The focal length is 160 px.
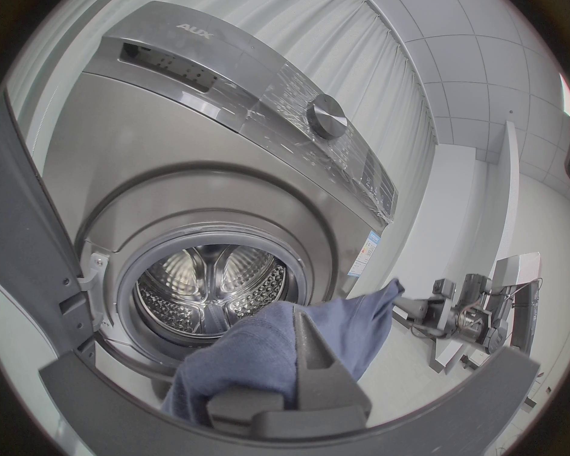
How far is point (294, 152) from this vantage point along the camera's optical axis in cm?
17.2

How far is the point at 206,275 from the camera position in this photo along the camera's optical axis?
0.473 m

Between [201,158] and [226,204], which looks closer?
[201,158]

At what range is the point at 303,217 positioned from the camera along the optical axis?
22.3 cm

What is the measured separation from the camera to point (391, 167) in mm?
1210

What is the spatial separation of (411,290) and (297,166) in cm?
247.3

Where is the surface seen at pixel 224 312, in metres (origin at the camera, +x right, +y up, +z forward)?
(-0.215, -0.301, 0.496)

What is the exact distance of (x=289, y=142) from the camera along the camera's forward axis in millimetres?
165

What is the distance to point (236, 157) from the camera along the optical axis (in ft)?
0.484

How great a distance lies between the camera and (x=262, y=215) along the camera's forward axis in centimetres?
19.6

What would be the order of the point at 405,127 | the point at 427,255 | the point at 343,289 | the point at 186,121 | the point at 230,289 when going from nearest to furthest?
the point at 186,121 → the point at 343,289 → the point at 230,289 → the point at 405,127 → the point at 427,255

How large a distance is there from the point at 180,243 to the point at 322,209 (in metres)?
0.188

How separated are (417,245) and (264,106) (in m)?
2.547

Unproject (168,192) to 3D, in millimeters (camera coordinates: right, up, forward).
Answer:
(-119, 36, 136)

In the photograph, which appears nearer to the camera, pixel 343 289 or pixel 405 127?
pixel 343 289

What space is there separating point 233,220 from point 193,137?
0.099 m

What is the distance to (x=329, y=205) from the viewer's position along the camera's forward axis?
22.6cm

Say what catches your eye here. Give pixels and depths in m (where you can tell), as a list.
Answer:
- drum (207, 286): 0.492 m
- blue cloth (262, 352)
